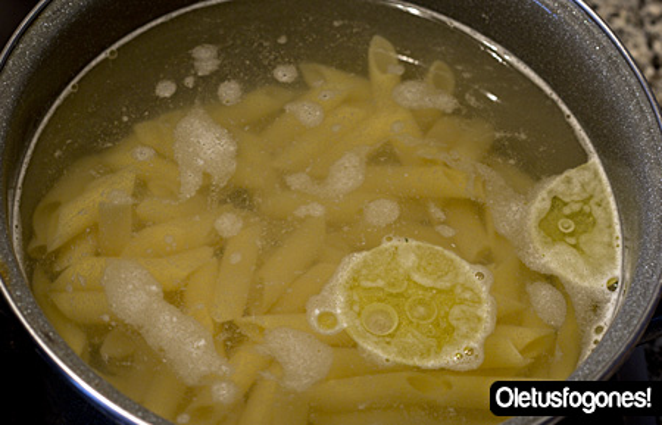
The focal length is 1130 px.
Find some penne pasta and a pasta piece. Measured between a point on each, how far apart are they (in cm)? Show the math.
Penne pasta: pixel (290, 261), depth ≈ 35.1 cm
Pasta piece: pixel (403, 391), depth ≈ 32.8 cm
Gap across the image ≈ 5.0 cm
Depth gap = 35.1 - 32.8 = 2.3 cm
Straight-line distance = sqrt(gap across the image^2 + depth gap^2) = sqrt(5.0^2 + 2.3^2) = 5.5 cm
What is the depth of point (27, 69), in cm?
34.8
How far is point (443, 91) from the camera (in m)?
0.397
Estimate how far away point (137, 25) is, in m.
0.397
